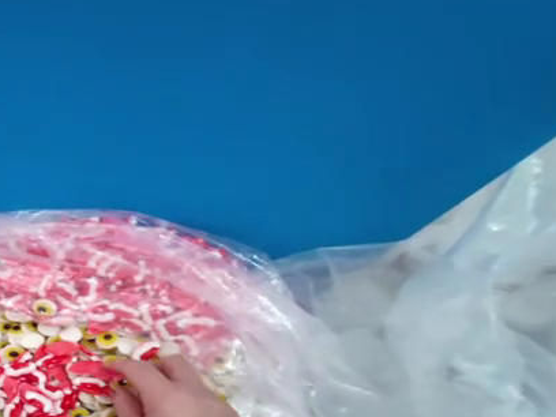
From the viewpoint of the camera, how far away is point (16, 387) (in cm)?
28.6

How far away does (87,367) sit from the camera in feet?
1.056

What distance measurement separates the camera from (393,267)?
1.885 ft

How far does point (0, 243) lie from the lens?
1.126 ft

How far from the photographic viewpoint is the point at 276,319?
38.7 centimetres

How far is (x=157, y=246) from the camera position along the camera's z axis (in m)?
0.398

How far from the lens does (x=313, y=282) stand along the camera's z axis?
48.9 cm

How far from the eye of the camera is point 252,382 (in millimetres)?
352

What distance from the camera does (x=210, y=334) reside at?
0.365 metres
